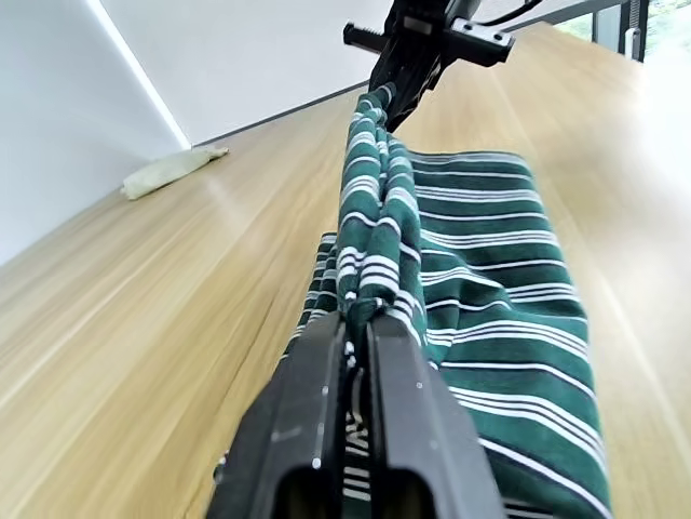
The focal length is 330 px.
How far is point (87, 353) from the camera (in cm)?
26.6
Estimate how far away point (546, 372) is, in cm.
10.9
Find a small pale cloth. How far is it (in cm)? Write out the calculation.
Position in the image: (171, 168)
Endpoints: (123, 192), (212, 147)
Apparent size = √((212 - 123)² + (192 - 147)²) = 100 px
Actual size ≈ 18.9 cm
Distance from the camera = focal length · actual size / apparent size = 330 · 18.9 / 100 = 62.4 cm
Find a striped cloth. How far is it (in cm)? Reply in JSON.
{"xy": [519, 377], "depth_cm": 11.0}
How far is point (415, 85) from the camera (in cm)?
23.2
